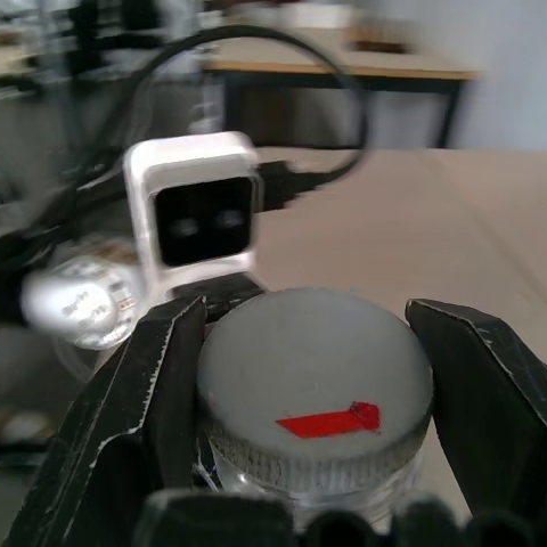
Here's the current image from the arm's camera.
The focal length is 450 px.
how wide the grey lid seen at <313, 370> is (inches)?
1.7 in

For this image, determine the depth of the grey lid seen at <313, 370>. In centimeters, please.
8.5 cm

